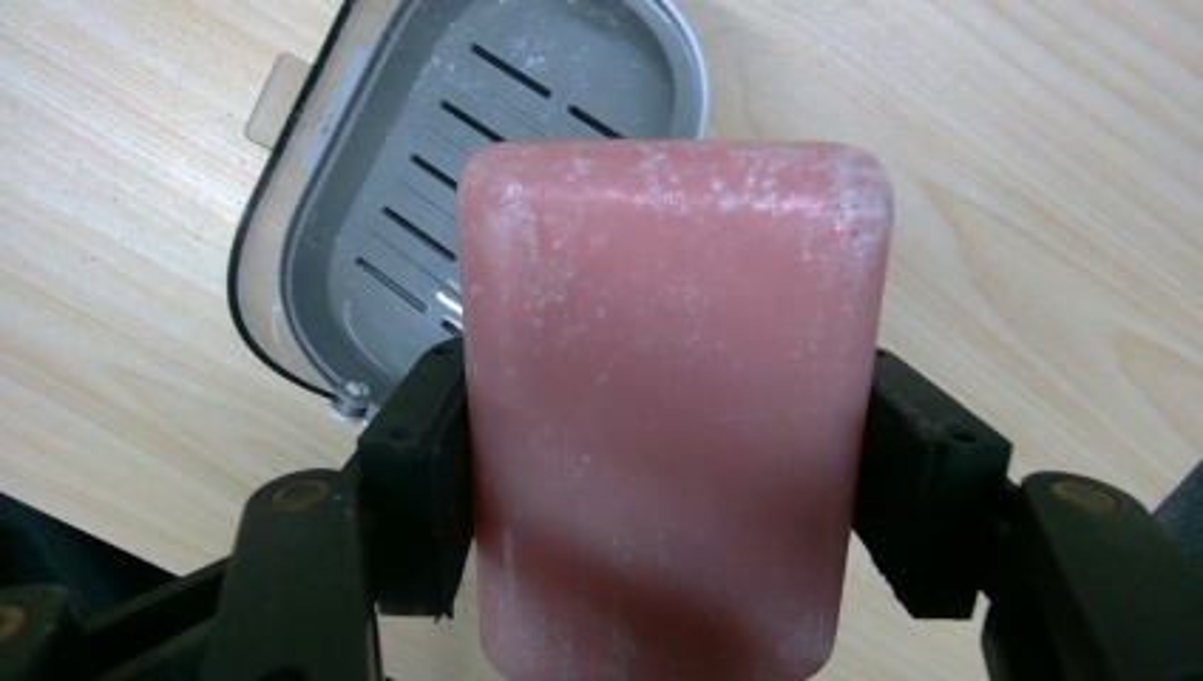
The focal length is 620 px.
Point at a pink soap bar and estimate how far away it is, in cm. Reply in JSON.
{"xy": [673, 262], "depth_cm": 7.0}
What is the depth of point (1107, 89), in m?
0.190
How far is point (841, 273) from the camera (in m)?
0.069
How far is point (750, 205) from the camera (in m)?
0.067
